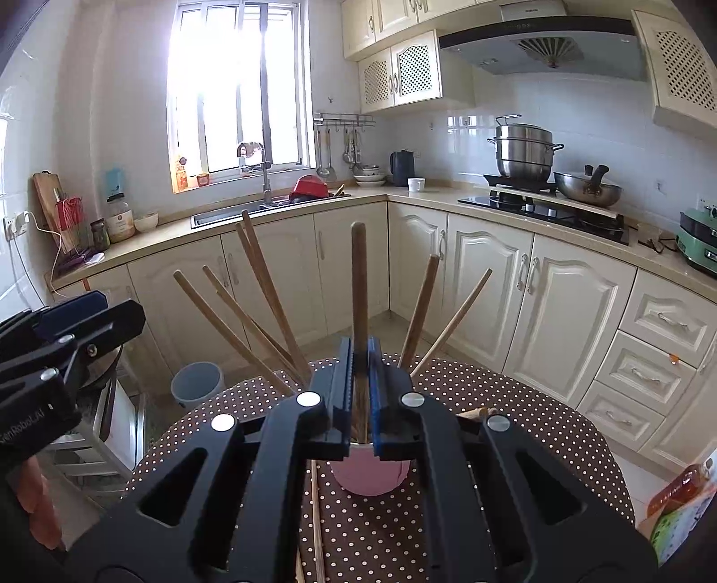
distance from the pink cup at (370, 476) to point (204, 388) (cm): 110.3
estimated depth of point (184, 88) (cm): 112.7
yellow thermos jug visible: Nope
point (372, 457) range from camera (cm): 16.8
